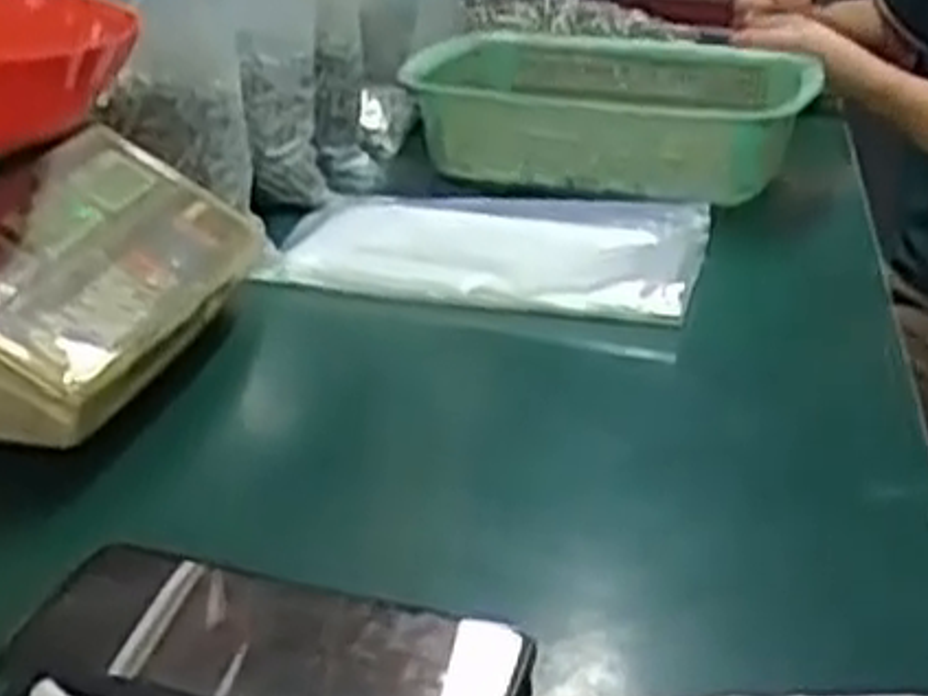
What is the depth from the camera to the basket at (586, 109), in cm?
116.9
